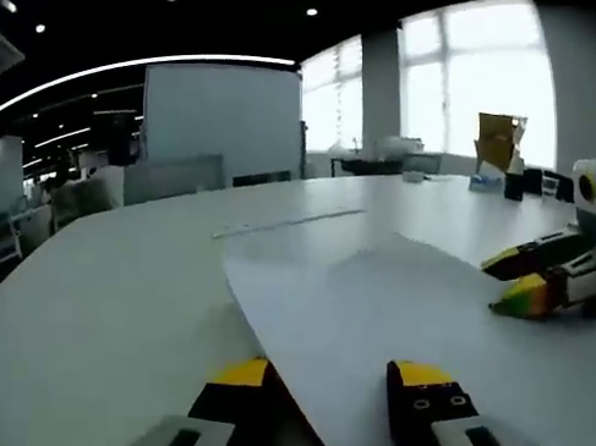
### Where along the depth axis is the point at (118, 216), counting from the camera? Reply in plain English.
The depth of the point at (118, 216) is 0.615 meters.

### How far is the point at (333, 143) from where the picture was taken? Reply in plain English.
The scene depth at the point at (333, 143) is 3.761 meters.

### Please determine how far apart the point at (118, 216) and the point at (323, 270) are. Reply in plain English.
The Euclidean distance from the point at (118, 216) to the point at (323, 270) measures 0.670 meters.

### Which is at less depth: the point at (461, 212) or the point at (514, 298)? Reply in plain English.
Of the point at (461, 212) and the point at (514, 298), the lower depth value goes to the point at (514, 298).

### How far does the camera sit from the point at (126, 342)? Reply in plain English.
The scene depth at the point at (126, 342) is 0.145 meters.

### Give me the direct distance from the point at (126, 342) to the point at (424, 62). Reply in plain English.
The vector from the point at (126, 342) to the point at (424, 62) has a length of 3.147 meters.

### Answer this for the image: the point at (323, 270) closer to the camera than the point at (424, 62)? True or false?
True

